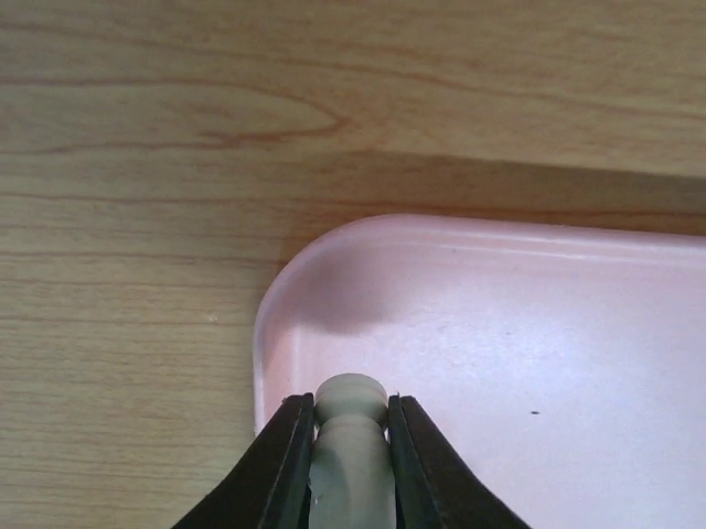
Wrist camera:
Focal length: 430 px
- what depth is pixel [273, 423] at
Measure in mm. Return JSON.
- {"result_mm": 76}
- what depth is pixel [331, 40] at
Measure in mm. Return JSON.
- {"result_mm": 86}
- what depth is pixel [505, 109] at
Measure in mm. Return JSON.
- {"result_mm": 92}
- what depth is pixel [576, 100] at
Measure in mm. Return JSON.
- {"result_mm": 90}
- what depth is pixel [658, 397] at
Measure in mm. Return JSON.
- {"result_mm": 123}
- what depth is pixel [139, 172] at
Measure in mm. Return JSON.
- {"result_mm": 98}
